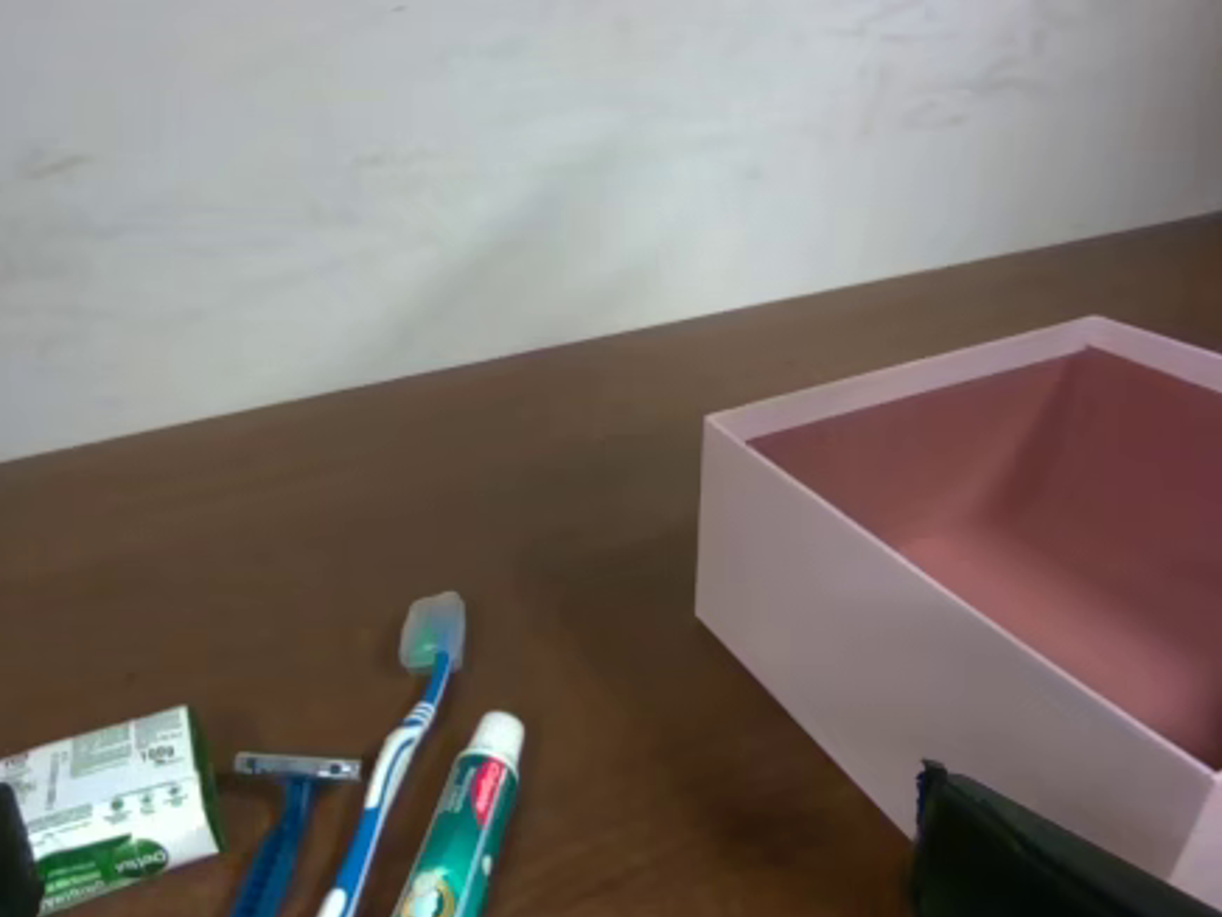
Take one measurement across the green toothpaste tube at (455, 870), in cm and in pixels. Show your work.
Physical span ~ 2.1 cm
Endpoints: (419, 855), (486, 883)
Apparent span = sqrt((486 - 419)**2 + (883 - 855)**2) = 73 px
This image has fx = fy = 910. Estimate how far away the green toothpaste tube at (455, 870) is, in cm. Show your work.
Depth = focal length * physical span / apparent span = 910 * 2.1 / 73 = 26.2 cm
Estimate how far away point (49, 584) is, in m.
0.46
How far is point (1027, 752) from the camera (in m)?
0.23
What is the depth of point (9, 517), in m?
0.52
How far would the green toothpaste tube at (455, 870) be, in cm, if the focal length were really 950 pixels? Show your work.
Depth = focal length * physical span / apparent span = 950 * 2.1 / 73 = 27.3 cm
